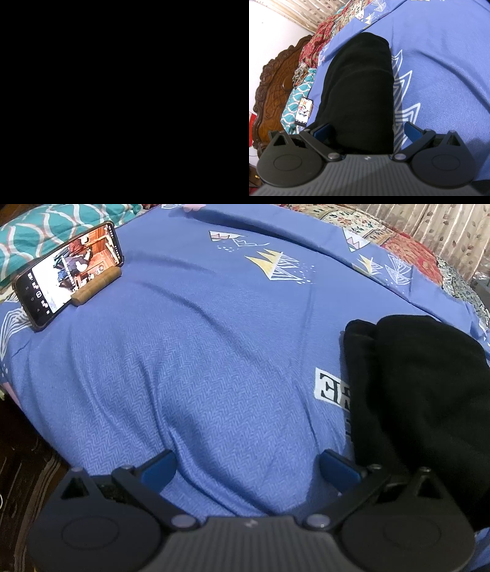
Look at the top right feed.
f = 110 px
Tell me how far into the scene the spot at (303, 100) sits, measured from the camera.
55.8 centimetres

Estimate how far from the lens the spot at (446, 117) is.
9.7 centimetres

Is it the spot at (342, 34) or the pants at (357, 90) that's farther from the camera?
the spot at (342, 34)

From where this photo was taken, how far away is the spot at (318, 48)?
93.4 centimetres

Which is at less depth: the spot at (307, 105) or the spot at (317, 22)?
the spot at (307, 105)

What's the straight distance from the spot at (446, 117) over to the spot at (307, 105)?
62.2 centimetres

